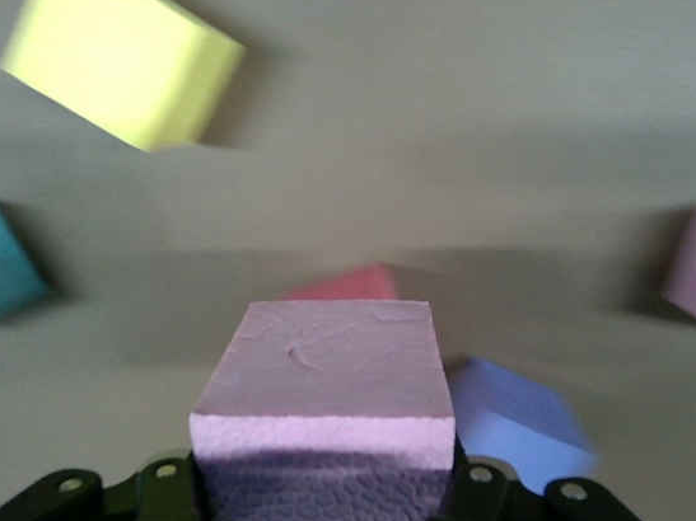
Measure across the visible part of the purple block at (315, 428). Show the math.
Real size: about 6.2 cm
Edges: (190, 428), (453, 428)
Apparent size = 453 - 190 = 263 px
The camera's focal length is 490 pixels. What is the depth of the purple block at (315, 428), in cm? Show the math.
Distance = focal length * real size / apparent size = 490 * 6.2 / 263 = 11.6 cm
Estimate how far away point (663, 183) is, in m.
0.27
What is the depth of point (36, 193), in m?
0.28
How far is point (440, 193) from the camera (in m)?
0.28
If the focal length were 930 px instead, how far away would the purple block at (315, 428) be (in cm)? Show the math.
Distance = focal length * real size / apparent size = 930 * 6.2 / 263 = 21.9 cm
